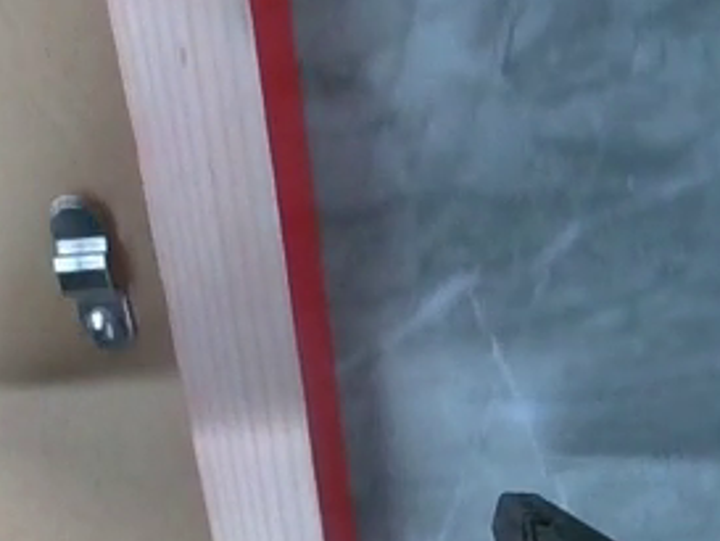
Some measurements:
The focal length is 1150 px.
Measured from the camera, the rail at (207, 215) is 14.0cm away.
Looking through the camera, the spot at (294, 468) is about 15.6cm away.
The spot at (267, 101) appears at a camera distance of 13.5cm.
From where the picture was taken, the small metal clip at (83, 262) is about 15.2cm away.
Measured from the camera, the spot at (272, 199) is 13.9cm away.
